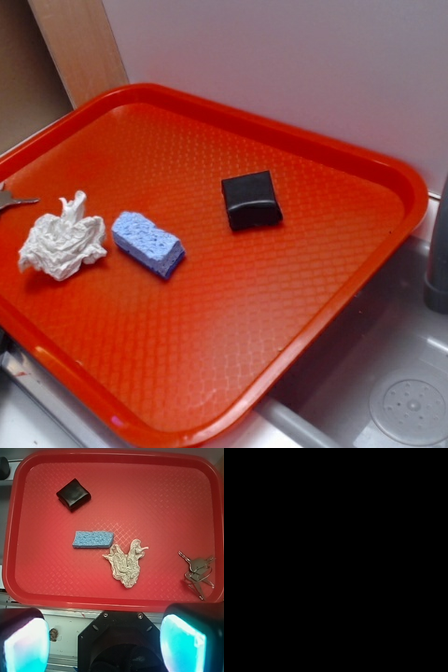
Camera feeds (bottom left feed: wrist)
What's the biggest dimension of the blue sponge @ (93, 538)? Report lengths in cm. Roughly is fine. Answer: 7cm end to end.
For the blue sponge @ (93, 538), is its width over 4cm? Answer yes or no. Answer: no
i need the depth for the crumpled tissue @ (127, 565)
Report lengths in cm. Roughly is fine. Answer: Around 26cm.
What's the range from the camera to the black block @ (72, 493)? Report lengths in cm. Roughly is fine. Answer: Looks like 28cm.
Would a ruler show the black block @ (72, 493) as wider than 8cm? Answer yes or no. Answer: no
